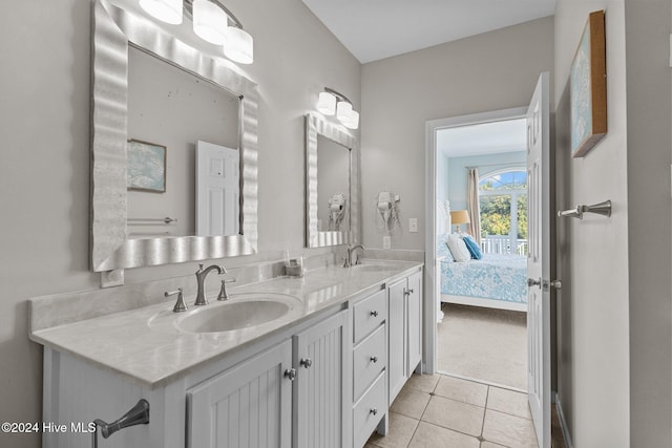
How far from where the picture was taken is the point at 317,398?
1.21m

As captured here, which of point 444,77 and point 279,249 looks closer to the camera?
point 279,249

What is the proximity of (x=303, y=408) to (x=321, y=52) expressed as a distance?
2227 millimetres

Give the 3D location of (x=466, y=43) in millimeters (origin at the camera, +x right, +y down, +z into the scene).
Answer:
(1003, -1386, 2496)

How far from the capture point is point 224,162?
1528mm

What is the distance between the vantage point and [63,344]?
82 centimetres

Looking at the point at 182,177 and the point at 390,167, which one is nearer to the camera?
the point at 182,177

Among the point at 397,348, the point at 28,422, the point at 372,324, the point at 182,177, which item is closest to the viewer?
the point at 28,422

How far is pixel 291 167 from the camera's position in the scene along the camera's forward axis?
6.65 feet

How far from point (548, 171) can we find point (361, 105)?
5.66 ft

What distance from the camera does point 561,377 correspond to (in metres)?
2.04

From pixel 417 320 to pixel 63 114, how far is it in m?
2.30

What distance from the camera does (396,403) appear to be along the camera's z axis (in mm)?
2141

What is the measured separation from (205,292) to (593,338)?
157cm

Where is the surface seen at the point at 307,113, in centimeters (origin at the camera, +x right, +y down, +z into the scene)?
(-19, -73, 217)

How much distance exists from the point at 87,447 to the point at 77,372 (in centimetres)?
19

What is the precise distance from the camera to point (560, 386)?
82.0 inches

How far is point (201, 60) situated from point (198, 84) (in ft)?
0.33

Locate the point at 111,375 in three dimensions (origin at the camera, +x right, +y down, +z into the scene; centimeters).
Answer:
(-52, 35, 76)

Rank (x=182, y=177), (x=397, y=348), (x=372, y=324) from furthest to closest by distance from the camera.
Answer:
(x=397, y=348) > (x=372, y=324) > (x=182, y=177)

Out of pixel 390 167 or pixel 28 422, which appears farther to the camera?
pixel 390 167

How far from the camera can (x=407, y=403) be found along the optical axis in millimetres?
2141

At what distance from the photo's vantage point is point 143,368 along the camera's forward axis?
694mm
